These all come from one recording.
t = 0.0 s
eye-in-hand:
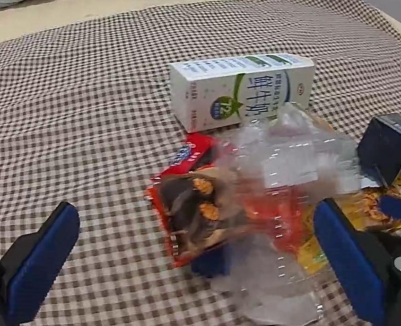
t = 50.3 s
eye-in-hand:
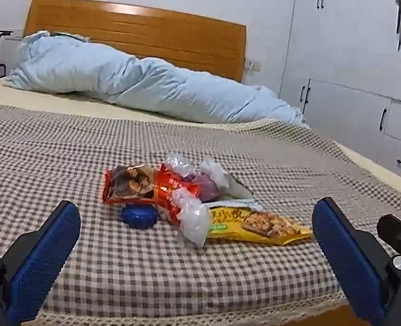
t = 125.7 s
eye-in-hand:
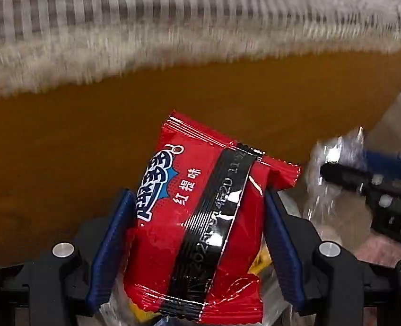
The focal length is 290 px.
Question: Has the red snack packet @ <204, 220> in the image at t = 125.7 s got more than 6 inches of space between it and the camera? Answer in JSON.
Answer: {"value": false}

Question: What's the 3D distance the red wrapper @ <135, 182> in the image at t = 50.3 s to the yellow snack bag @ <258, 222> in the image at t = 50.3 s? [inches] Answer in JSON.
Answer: {"value_in": 8.0}

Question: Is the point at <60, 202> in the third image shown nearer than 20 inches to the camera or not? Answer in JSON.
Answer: {"value": true}

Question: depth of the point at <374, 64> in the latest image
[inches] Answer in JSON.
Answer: {"value_in": 16.8}

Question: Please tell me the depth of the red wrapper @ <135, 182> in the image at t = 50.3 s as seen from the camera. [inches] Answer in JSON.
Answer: {"value_in": 17.6}

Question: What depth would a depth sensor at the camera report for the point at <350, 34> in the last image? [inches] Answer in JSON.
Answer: {"value_in": 12.3}

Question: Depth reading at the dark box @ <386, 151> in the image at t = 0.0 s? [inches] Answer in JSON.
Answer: {"value_in": 11.1}

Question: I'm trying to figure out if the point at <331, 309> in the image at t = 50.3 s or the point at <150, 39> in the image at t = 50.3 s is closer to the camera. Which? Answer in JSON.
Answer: {"value": "point at <331, 309> in the image at t = 50.3 s"}

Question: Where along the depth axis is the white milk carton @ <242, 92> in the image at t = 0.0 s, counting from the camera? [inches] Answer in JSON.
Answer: {"value_in": 14.1}

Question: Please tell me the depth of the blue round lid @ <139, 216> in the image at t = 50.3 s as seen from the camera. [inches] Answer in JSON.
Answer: {"value_in": 16.2}

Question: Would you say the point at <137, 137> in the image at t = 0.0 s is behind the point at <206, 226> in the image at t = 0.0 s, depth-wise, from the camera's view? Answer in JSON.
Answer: {"value": true}

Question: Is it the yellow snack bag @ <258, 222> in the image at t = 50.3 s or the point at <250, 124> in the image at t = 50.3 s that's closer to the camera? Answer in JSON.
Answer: {"value": "yellow snack bag @ <258, 222> in the image at t = 50.3 s"}

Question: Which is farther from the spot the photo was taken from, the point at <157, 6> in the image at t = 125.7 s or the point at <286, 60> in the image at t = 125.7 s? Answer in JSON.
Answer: {"value": "point at <286, 60> in the image at t = 125.7 s"}

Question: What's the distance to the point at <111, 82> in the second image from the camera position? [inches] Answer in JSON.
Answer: {"value_in": 48.5}

